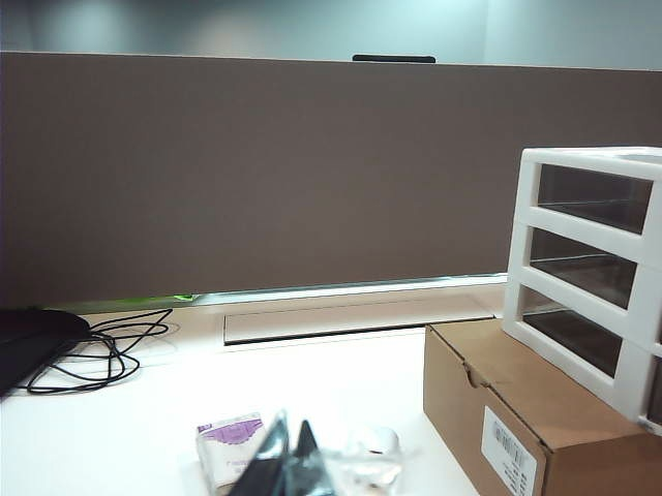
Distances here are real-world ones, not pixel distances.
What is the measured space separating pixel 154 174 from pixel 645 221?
0.541 m

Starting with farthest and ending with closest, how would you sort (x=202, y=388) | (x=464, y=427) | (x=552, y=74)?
(x=552, y=74)
(x=202, y=388)
(x=464, y=427)

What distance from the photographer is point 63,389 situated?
0.485 m

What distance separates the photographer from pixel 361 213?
68.8cm

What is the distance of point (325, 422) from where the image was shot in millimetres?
436

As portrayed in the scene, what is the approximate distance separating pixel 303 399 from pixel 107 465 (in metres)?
0.178

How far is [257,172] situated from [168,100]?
0.138 meters

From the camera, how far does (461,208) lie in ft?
2.369

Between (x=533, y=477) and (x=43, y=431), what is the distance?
1.346 ft

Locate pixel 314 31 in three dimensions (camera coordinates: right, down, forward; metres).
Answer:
(-0.080, -0.701, 1.515)

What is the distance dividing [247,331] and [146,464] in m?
0.246

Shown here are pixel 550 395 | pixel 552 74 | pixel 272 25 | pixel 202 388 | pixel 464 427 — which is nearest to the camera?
pixel 550 395

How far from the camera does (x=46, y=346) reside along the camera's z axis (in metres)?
0.534

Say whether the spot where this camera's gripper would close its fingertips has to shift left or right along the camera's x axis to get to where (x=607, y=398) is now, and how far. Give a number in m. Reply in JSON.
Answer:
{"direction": "right", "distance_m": 0.184}

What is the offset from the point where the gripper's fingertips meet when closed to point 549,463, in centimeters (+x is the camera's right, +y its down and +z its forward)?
(13.3, 8.8, 18.3)

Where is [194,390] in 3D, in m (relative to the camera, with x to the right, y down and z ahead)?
(-0.150, 0.146, 0.488)

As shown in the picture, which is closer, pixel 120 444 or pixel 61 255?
pixel 120 444

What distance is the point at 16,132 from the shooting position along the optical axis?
1.842ft

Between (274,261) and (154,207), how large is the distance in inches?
6.97

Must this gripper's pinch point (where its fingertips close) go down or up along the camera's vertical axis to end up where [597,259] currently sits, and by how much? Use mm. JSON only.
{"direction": "up", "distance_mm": 30}

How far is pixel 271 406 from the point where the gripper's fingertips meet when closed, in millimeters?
386

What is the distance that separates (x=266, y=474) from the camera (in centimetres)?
7.9

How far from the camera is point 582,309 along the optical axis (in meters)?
0.333

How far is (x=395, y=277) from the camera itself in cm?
73.6

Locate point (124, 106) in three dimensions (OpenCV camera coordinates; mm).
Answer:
(-264, -175, 579)

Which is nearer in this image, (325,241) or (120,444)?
(120,444)

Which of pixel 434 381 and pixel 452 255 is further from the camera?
pixel 452 255
